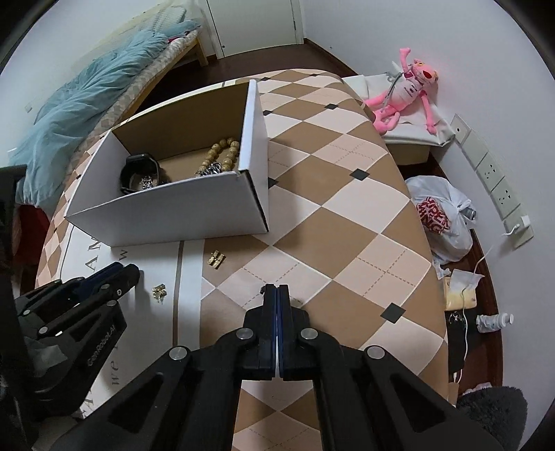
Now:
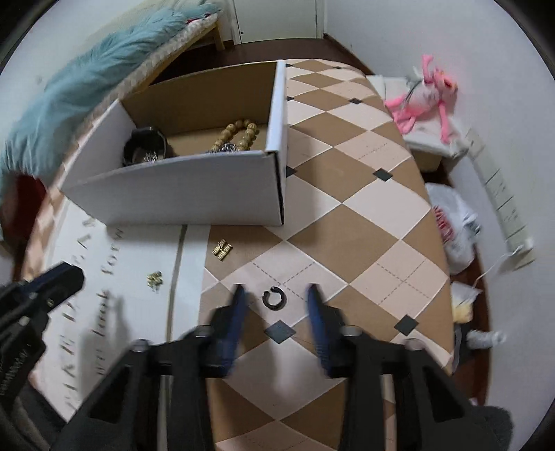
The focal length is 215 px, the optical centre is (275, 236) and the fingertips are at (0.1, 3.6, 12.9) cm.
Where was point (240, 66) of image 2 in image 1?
[216, 90]
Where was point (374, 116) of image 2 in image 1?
[350, 118]
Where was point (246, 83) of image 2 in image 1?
[225, 104]
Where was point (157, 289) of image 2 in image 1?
[161, 300]
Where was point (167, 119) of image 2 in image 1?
[157, 144]
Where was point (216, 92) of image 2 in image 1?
[199, 116]
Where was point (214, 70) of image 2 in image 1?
[194, 94]
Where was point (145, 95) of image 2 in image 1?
[134, 123]
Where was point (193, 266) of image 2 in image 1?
[192, 276]
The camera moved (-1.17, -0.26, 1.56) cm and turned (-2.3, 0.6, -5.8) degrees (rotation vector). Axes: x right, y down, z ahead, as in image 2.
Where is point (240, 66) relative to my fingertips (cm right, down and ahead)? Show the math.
Same point in image 1: (216, 90)
Lens distortion: too large to triangulate
Depth ≈ 13.7 cm
Right of the camera ≈ -3.0 cm
Down from the camera ≈ -14.3 cm
Offset = (right, down, depth) - fingertips = (-3.0, -14.3, 13.7) - (0.1, 3.6, 12.9) = (-3.1, -17.9, 0.8) cm
Between the fingers? no
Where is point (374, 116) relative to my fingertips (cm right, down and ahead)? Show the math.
Same point in image 1: (350, 118)
Lens distortion: too large to triangulate
Depth ≈ 19.5 cm
Right of the camera ≈ 11.2 cm
Down from the camera ≈ -13.5 cm
Offset = (right, down, depth) - fingertips = (11.2, -13.5, 19.5) - (0.1, 3.6, 12.9) = (11.1, -17.1, 6.6) cm
Between the fingers? no
